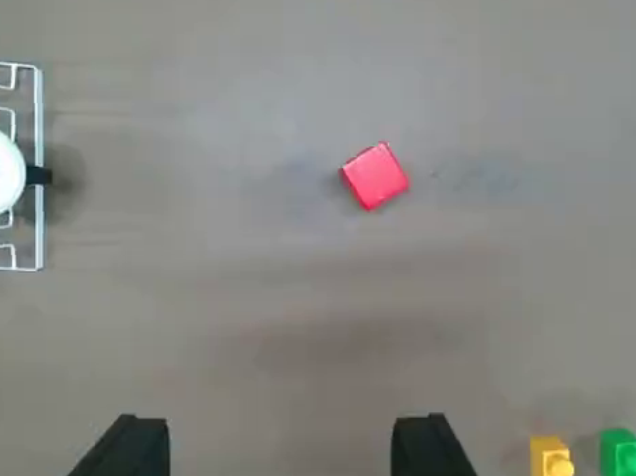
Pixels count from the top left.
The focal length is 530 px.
red cube (x, y) = column 374, row 176
